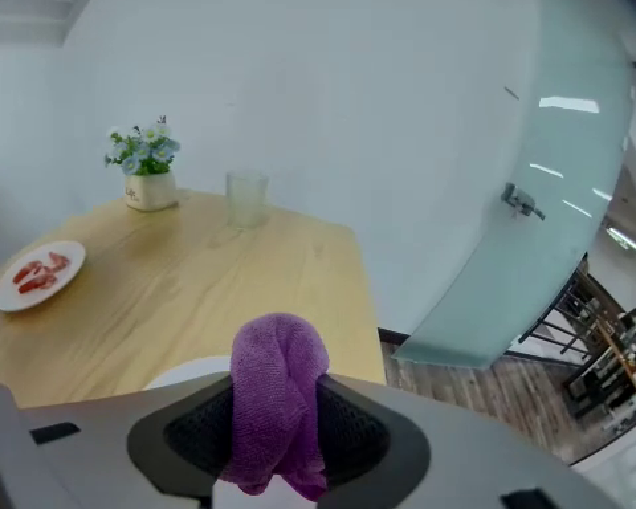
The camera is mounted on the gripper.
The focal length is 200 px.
Question: How far does the spot at pixel <248, 204> sit from the bunched purple cloth seen at <276, 410>? No need to be exact.
Answer: around 0.34 m

Question: I'd like to know which is nearer the camera: the bunched purple cloth seen at <276, 410> or the spot at pixel <248, 204>.
Answer: the bunched purple cloth seen at <276, 410>

Question: How far from the camera would you say the spot at pixel <248, 257> is? No need to be exact.
Answer: around 0.31 m

Question: distance the spot at pixel <237, 153> and the spot at pixel <335, 227>
No need to be exact.
Answer: around 0.50 m

Question: The spot at pixel <237, 153> is how far from the camera? No need to be exact.
Answer: around 0.70 m

Question: quick q: the spot at pixel <208, 265> under 0.19 m from the cam? Return a boolean.
Answer: false

Question: Need to know the nearer one: the spot at pixel <248, 235> or the spot at pixel <231, 450>.
Answer: the spot at pixel <231, 450>

Question: Say whether the spot at pixel <335, 227> is located less than 1 m from the camera that shot this. Return a boolean.
Answer: true

